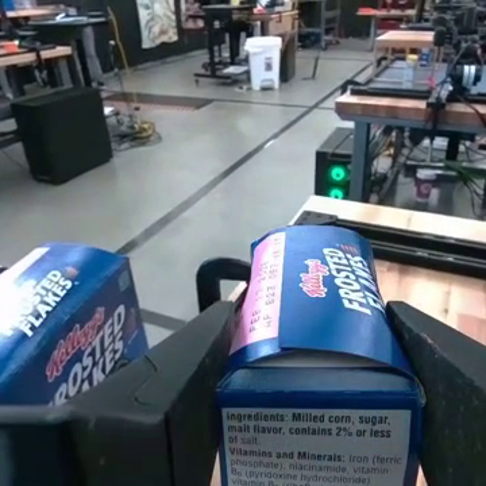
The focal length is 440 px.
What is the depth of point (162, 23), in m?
5.87
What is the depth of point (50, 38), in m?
3.52
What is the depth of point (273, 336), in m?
0.09
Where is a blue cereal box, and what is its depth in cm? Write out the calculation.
Location: (319, 393)
Opposite edges: (231, 355), (404, 355)
Span in the image = 404 − 231 = 173 px
Real span ≈ 3.4 cm
Distance from the camera = focal length × real span ÷ span in the image = 440 × 3.4 ÷ 173 = 8.6 cm
